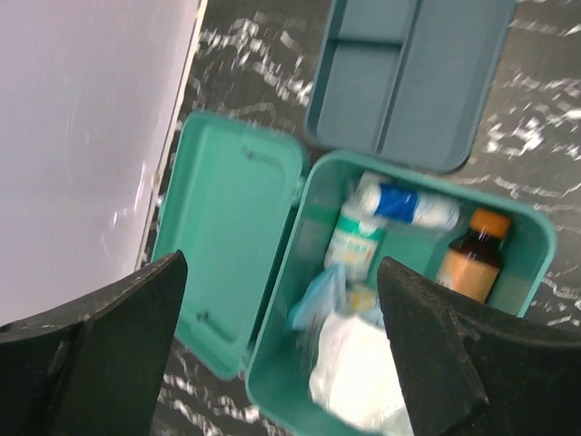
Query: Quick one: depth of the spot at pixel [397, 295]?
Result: About 12.6cm.
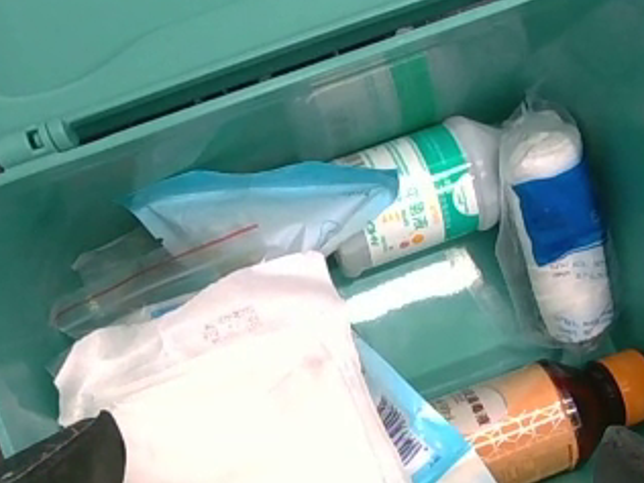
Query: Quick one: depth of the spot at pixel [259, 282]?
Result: About 24.3cm.
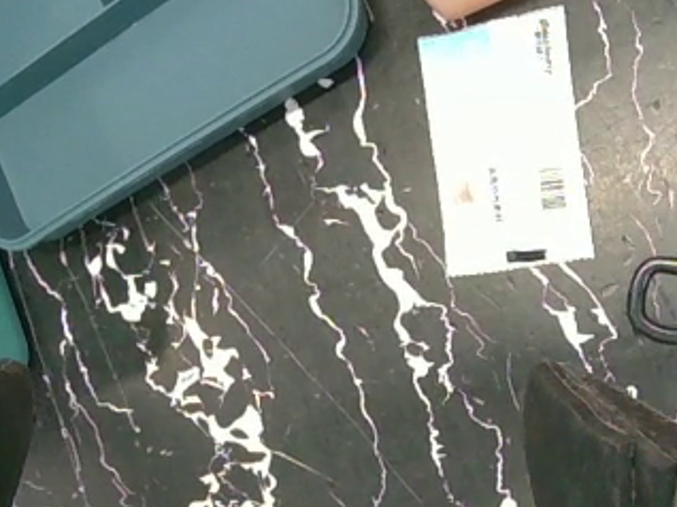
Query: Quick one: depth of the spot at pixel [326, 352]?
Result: About 37.4cm.
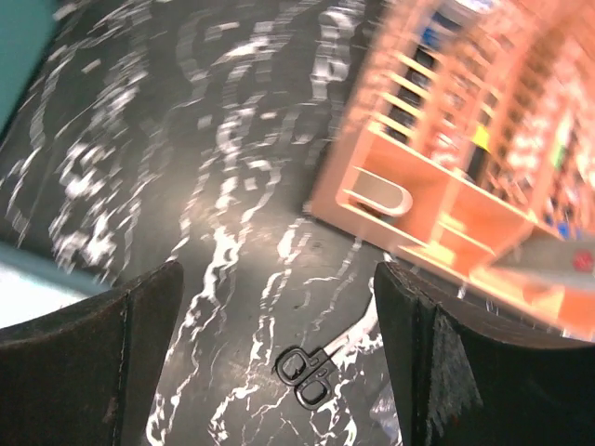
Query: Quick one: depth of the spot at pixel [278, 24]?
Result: About 35.2cm.
